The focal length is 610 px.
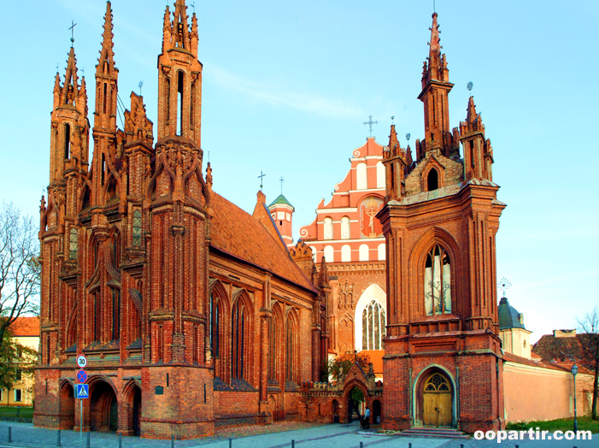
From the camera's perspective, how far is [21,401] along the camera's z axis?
66125mm

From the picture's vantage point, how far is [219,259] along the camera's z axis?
31.2 meters

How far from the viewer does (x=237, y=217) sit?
134 feet

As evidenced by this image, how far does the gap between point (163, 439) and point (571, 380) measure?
3369 centimetres

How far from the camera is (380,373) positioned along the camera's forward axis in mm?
50000

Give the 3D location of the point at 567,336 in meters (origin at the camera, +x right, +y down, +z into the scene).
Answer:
(33.84, 14.17, 77.44)

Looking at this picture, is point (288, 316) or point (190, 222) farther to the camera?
point (288, 316)

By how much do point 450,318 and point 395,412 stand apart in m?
5.10

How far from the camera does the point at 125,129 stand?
3028 centimetres

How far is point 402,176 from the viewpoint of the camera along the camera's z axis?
31.6m

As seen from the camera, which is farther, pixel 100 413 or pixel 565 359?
pixel 565 359

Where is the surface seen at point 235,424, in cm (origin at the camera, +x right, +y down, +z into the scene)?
(-322, 1008, 3089)

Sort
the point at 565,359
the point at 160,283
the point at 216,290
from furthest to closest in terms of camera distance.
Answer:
the point at 565,359
the point at 216,290
the point at 160,283

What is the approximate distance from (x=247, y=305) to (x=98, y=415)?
32.4 ft

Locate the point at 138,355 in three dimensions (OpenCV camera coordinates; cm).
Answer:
(-707, 575, 2689)

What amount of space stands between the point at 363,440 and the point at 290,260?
23509mm

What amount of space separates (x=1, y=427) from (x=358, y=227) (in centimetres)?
3274

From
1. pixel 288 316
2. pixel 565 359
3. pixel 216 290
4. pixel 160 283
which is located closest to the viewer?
pixel 160 283

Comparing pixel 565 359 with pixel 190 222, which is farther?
pixel 565 359

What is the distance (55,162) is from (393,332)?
20.4 meters

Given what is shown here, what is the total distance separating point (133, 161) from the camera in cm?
2894

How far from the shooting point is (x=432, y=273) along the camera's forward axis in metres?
29.7

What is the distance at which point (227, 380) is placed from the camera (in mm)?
31766
